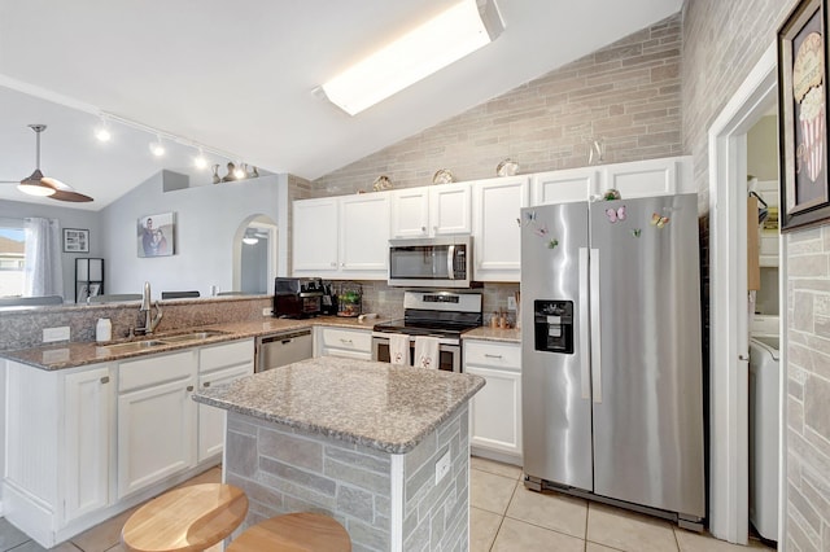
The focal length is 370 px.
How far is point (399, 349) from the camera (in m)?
3.018
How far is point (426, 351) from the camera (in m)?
2.916
